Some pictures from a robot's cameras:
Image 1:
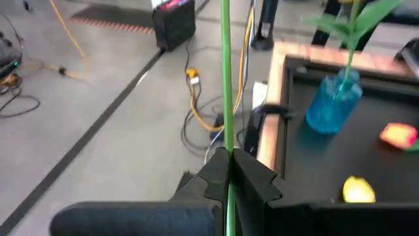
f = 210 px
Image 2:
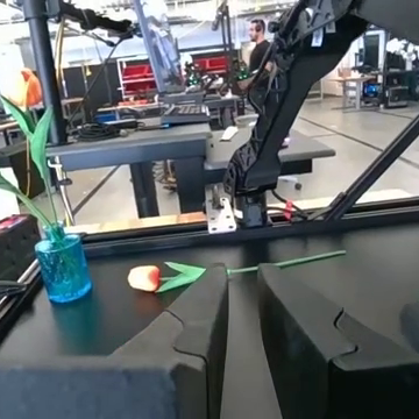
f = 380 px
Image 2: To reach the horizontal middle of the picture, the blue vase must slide right.
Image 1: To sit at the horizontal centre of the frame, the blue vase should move left.
